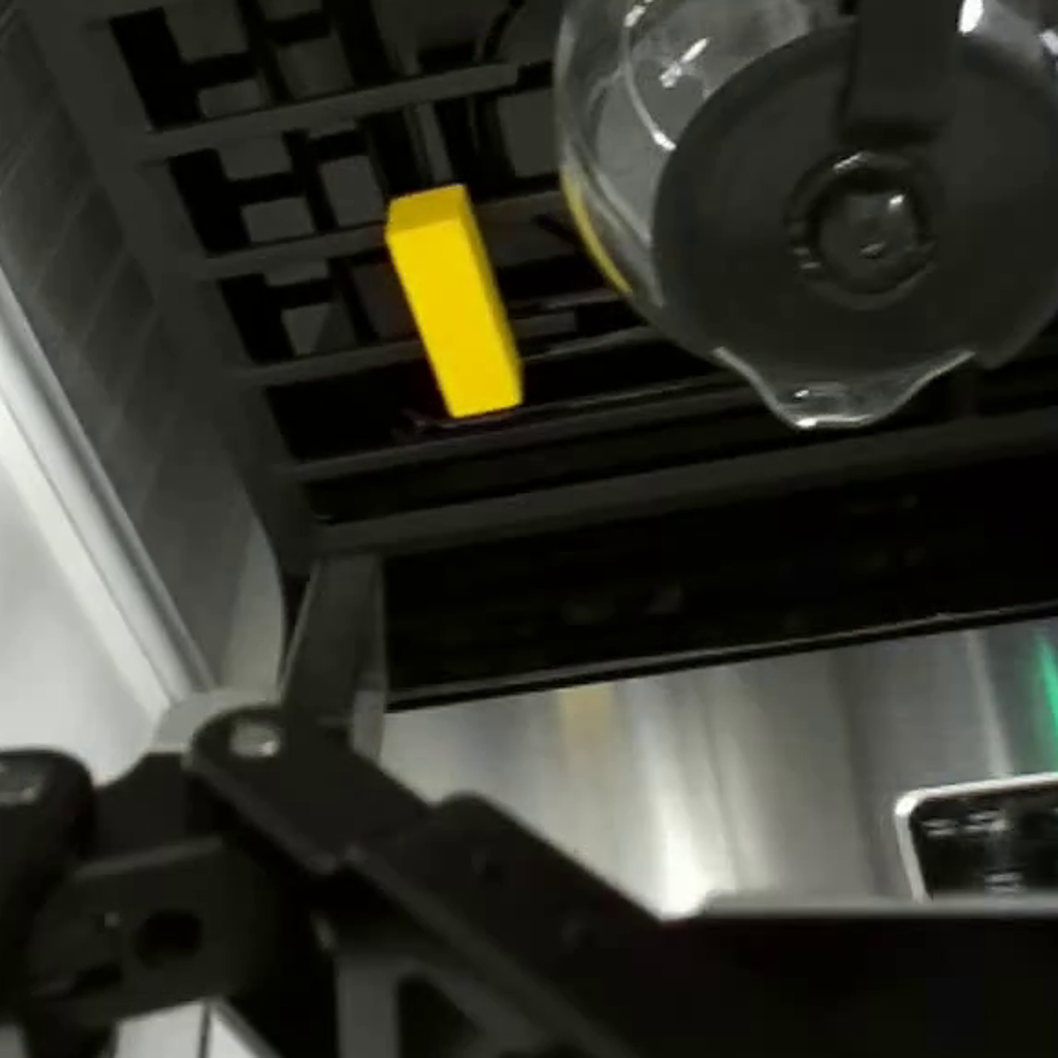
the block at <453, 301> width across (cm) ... 3
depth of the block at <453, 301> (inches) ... 18
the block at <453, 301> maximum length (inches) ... 3
